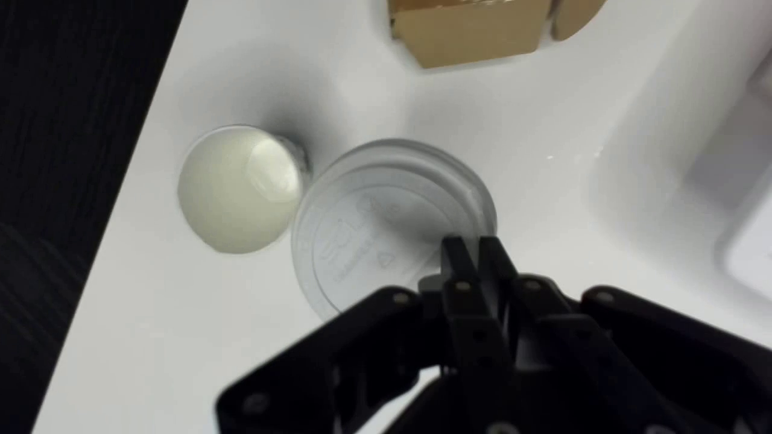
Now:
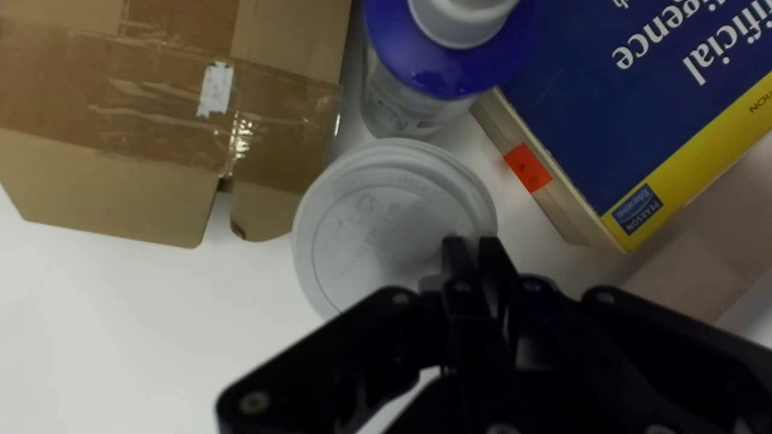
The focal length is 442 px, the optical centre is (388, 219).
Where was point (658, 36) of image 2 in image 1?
out of view
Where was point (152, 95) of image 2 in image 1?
out of view
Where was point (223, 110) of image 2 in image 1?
out of view
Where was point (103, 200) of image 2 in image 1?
[473, 39]
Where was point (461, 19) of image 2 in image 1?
out of view
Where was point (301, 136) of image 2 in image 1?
out of view
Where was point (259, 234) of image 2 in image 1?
[563, 36]
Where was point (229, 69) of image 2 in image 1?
out of view
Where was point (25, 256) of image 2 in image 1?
[399, 107]
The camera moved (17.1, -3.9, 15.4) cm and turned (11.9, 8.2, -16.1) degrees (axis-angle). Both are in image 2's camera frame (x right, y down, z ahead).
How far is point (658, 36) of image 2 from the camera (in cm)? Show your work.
Same point in image 1: out of view, so can't triangulate
Estimated depth ≈ 23.1 cm
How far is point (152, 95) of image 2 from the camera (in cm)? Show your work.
Same point in image 1: out of view, so can't triangulate
Estimated depth ≈ 19.4 cm
